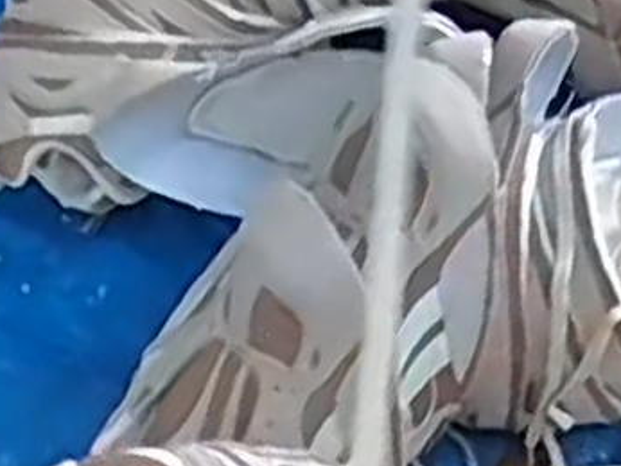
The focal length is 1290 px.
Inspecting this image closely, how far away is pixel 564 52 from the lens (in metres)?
0.75

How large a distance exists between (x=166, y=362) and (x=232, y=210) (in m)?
0.15

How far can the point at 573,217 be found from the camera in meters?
0.68

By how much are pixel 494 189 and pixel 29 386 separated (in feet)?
1.04

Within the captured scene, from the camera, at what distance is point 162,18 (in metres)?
0.77

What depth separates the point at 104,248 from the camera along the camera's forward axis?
827 millimetres

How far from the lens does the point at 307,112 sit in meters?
0.81

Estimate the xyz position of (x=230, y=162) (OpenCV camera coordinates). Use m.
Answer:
(-0.049, -0.044, 0.799)

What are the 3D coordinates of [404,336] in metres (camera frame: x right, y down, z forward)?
(0.048, 0.052, 0.656)

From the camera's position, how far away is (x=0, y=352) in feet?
2.63

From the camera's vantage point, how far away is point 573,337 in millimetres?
687

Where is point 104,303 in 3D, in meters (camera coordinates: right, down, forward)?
(-0.128, 0.044, 0.811)

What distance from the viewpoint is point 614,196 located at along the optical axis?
0.80m

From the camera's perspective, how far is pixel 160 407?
675 mm
